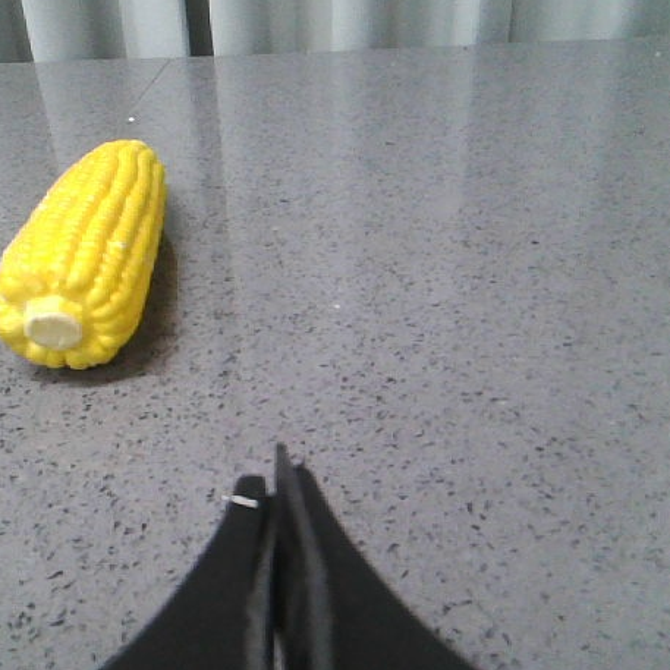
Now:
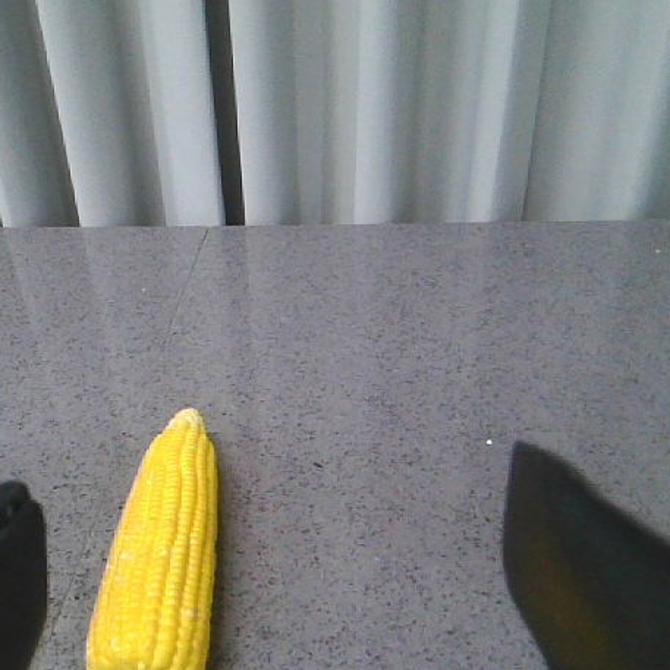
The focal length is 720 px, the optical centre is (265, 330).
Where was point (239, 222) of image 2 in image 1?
[206, 54]
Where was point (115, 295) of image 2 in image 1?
[64, 101]
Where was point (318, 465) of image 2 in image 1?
[285, 201]
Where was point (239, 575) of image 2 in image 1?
[190, 276]
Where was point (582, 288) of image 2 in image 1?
[578, 79]
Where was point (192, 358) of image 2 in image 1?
[147, 138]
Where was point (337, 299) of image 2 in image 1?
[311, 96]
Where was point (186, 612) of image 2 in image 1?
[115, 244]
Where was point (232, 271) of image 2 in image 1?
[195, 83]
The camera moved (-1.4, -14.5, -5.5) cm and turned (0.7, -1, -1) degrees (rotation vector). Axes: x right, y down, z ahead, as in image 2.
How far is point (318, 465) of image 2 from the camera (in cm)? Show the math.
Same point in image 1: (285, 201)
Lens distortion: small
With the camera's turn undone = (285, 201) rotated by (-0.7, 1, 1) degrees = (300, 210)
Disparity in y = 210 − 465 = -255 px
Pixels from centre = 210 − 330 = -120 px
Depth = (focal length × move down − pixels from centre × move ahead) / disparity = (720 × (-14.5) − (-120) × (-5.5)) / (-255) = (-10440 − 660) / (-255) = -11100 / (-255) = 43.5 cm
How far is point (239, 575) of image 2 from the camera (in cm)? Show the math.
Same point in image 1: (190, 276)
Lens distortion: small
With the camera's turn undone = (190, 276) rotated by (-0.7, 1, 1) degrees = (204, 284)
Disparity in y = 284 − 575 = -291 px
Pixels from centre = 284 − 330 = -46 px
Depth = (focal length × move down − pixels from centre × move ahead) / disparity = (720 × (-14.5) − (-46) × (-5.5)) / (-291) = (-10440 − 253) / (-291) = -10693 / (-291) = 36.7 cm
